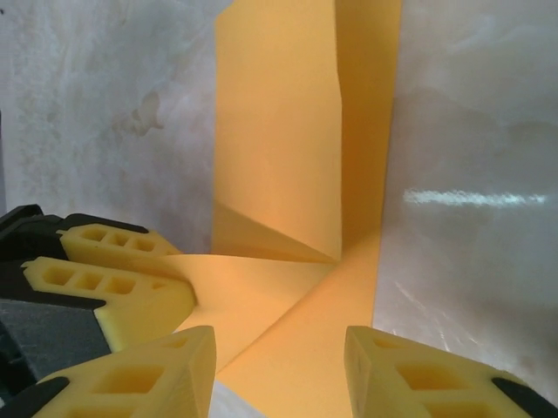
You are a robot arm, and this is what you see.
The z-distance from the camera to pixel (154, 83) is 219 mm.
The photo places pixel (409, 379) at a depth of 70 mm.
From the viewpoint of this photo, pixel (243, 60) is 163 mm away.
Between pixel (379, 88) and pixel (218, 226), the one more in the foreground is pixel (379, 88).
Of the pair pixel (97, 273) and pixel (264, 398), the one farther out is pixel (264, 398).
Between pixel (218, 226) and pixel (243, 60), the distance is 84 mm.
